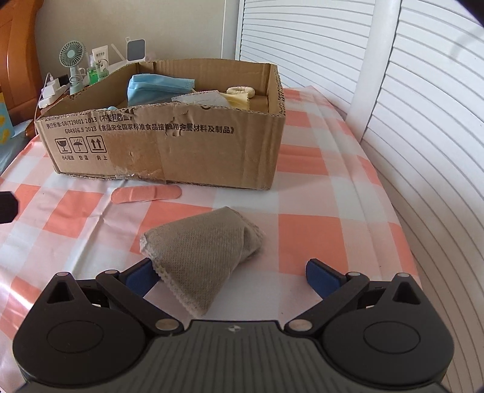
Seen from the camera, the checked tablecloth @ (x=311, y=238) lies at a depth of 0.168 meters.
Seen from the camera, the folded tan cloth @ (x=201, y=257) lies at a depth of 0.128 meters.
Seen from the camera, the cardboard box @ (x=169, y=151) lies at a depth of 0.174 meters.
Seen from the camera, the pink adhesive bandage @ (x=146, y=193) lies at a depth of 0.193 meters.
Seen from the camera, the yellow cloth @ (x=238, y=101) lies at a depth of 0.279 meters.
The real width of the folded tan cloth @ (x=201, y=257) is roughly 0.051 meters.
